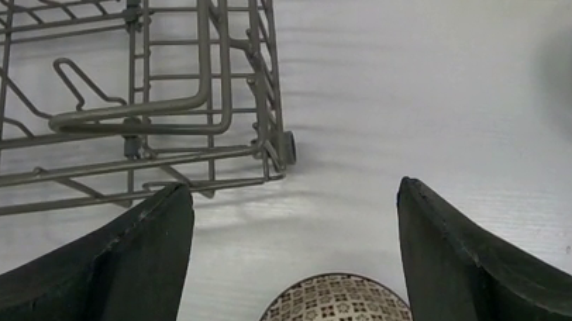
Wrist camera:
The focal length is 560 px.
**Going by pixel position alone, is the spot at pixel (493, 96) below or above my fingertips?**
The spot at pixel (493, 96) appears above the fingertips in the image.

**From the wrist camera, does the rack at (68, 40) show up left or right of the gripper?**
I'd say left.

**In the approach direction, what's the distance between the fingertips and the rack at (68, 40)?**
Roughly 27.2 cm.

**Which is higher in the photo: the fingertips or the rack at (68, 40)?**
In the photo, the rack at (68, 40) appears higher than the fingertips.

